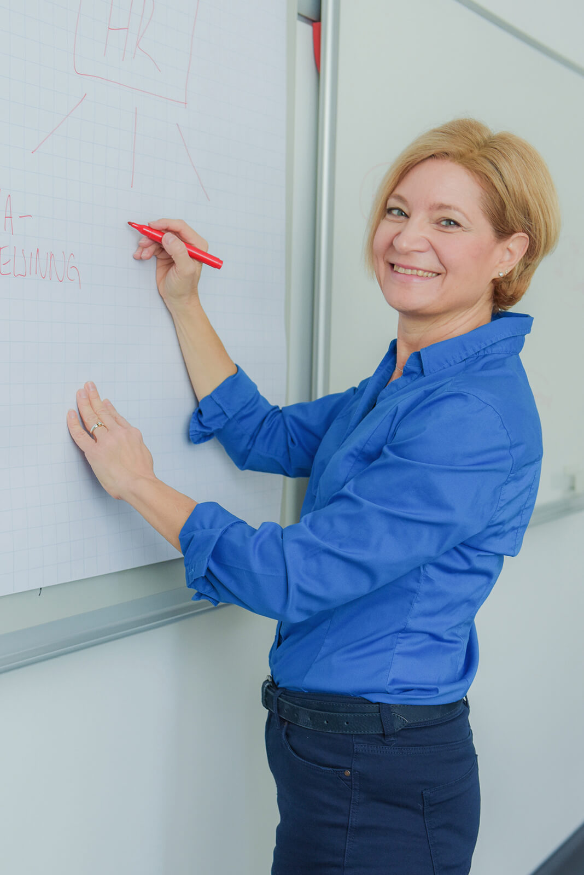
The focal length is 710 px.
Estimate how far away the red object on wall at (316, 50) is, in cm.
114.9
